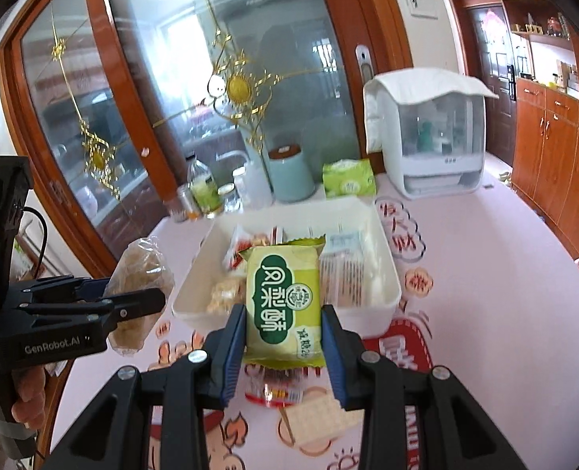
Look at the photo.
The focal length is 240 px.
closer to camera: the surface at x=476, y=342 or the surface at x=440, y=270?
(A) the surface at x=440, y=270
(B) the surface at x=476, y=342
B
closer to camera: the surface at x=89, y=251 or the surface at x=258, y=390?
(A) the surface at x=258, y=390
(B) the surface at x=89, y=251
A
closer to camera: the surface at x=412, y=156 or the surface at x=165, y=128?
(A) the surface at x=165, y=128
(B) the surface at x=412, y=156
B
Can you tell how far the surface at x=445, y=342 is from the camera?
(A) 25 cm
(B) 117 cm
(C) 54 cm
A
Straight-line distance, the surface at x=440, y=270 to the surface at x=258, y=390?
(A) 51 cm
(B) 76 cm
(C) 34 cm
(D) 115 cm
C
